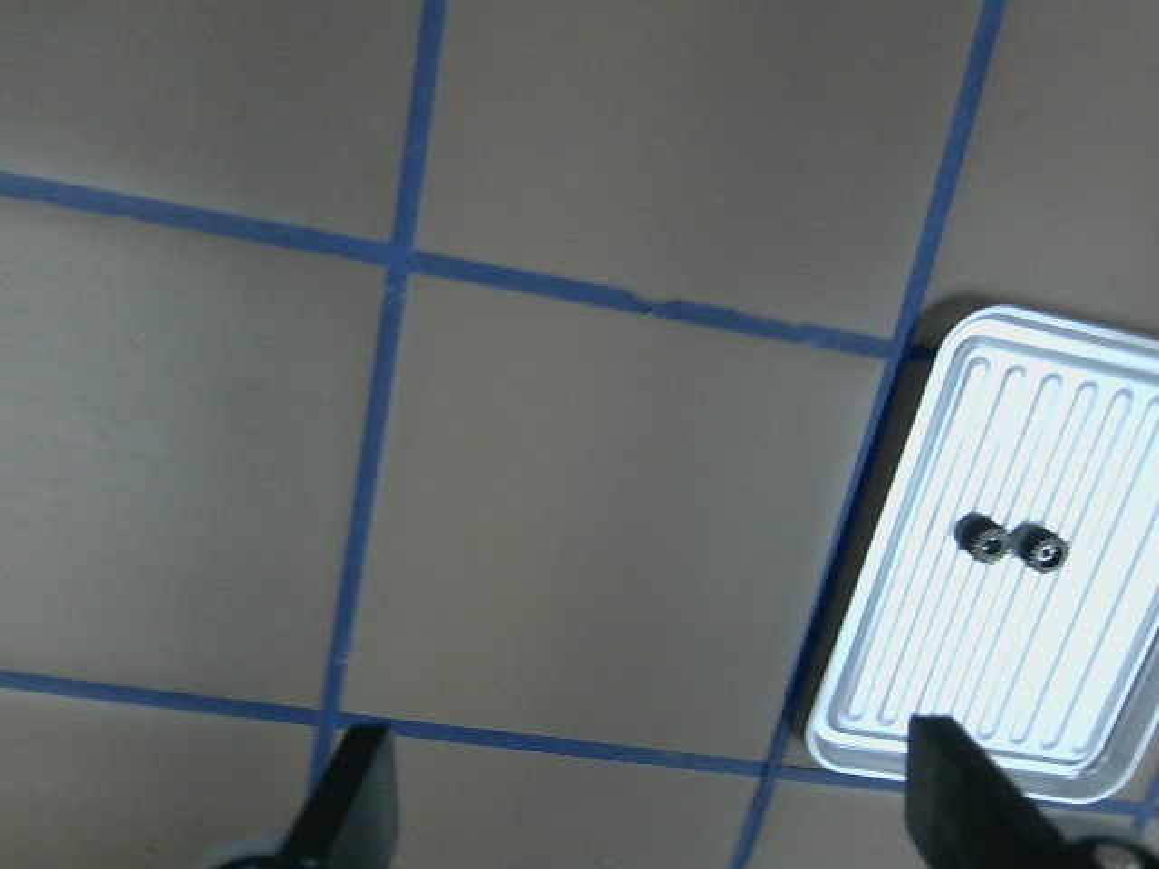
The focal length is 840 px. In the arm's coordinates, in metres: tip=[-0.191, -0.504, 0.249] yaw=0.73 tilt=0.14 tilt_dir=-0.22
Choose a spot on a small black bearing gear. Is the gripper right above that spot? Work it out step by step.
Small black bearing gear: pixel (980, 534)
Going straight down, the gripper lands at: (565, 438)
Error right in the image ≈ 0.209 m
Error up in the image ≈ -0.056 m
Image right, in the arm's axes = (cos(yaw), sin(yaw)) = (cos(0.73), sin(0.73)) = (0.745, 0.667)
Image up, in the arm's axes = (-sin(yaw), cos(yaw)) = (-0.667, 0.745)
Move = error right * image right + error up * image up = 0.209 * (0.745, 0.667) + (-0.056) * (-0.667, 0.745) = (0.193, 0.098) m
Goal = tip + move = (-0.191, -0.504) + (0.193, 0.098) = (0.002, -0.406) m
Distance to move = sqrt(0.193^2 + 0.098^2) = 0.216 m
Lined up (within 0.02 m)? 0.216 >= 0.02, so no
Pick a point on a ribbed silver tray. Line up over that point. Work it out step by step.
Ribbed silver tray: pixel (1036, 424)
Going straight down, the gripper lands at: (565, 438)
Error right in the image ≈ 0.237 m
Error up in the image ≈ -0.002 m
Image right, in the arm's axes = (cos(yaw), sin(yaw)) = (cos(0.73), sin(0.73)) = (0.745, 0.667)
Image up, in the arm's axes = (-sin(yaw), cos(yaw)) = (-0.667, 0.745)
Move = error right * image right + error up * image up = 0.237 * (0.745, 0.667) + (-0.002) * (-0.667, 0.745) = (0.178, 0.157) m
Goal = tip + move = (-0.191, -0.504) + (0.178, 0.157) = (-0.013, -0.347) m
Distance to move = sqrt(0.178^2 + 0.157^2) = 0.237 m
Lined up to begin with (within 0.02 m)? 0.237 >= 0.02, so no
